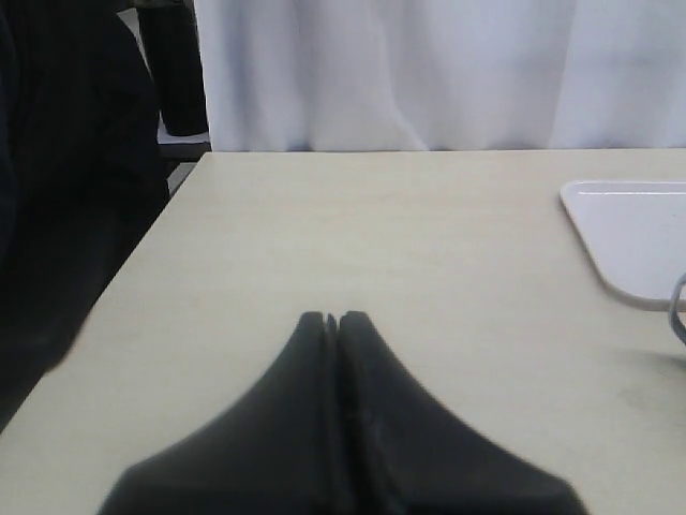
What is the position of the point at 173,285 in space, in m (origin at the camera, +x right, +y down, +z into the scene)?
(-0.145, 0.045, 0.456)

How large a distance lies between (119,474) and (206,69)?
1.543 feet

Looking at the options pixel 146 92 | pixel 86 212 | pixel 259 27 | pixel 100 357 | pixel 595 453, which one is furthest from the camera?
pixel 259 27

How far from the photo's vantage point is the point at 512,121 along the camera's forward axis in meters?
0.637

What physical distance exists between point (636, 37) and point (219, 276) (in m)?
0.504

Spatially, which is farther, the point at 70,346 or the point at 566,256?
the point at 566,256

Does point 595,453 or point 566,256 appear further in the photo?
point 566,256

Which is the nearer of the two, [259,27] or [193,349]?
[193,349]

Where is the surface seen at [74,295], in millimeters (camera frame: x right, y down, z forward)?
(-209, 49, 418)

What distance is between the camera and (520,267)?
1.485 ft

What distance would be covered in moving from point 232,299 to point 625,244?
0.346 metres

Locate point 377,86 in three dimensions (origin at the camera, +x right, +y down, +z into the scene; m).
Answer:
(0.043, -0.174, 0.624)

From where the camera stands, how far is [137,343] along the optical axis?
0.397 meters

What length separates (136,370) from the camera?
1.227ft

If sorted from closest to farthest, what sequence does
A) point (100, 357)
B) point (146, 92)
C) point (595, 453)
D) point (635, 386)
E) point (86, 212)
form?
point (595, 453) < point (635, 386) < point (100, 357) < point (86, 212) < point (146, 92)

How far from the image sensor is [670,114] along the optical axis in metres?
0.617

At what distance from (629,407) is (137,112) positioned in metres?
0.470

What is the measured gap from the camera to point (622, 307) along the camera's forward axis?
0.405m

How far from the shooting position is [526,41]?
1.914ft

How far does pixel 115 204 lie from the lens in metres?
0.494

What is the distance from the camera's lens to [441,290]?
1.416 feet

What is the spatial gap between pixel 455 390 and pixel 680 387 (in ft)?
0.463

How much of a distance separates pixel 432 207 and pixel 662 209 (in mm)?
219
